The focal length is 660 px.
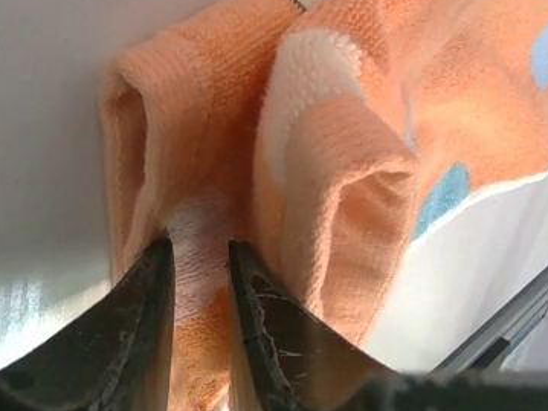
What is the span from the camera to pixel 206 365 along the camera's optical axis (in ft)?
0.533

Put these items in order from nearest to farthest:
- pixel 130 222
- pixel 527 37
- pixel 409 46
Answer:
pixel 130 222 < pixel 409 46 < pixel 527 37

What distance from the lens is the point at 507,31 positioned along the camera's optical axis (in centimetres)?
21.4

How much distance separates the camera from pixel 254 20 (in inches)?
5.00

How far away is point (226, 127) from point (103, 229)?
0.034 m

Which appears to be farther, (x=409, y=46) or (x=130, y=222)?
(x=409, y=46)

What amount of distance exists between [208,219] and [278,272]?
19 mm

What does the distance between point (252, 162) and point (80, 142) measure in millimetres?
39

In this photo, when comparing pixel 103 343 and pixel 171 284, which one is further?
pixel 171 284

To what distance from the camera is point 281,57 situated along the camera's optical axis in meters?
0.126

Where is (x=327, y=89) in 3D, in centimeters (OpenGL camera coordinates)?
(1.0, 2.2, -12.2)

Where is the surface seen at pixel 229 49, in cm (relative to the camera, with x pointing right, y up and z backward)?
(-0.9, 2.9, -12.2)

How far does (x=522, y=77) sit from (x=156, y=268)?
0.555 feet

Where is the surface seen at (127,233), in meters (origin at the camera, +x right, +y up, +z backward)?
(-0.030, -0.006, -0.132)

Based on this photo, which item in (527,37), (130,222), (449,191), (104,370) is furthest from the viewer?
(449,191)

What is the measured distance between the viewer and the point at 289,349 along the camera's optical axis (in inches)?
3.40

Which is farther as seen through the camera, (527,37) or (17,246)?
(527,37)

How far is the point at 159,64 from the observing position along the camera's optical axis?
11.4 centimetres

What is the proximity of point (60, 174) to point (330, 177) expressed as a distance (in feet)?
0.163

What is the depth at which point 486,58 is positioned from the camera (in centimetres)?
21.2

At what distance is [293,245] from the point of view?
130 millimetres

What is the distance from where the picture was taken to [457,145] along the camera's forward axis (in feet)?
0.766
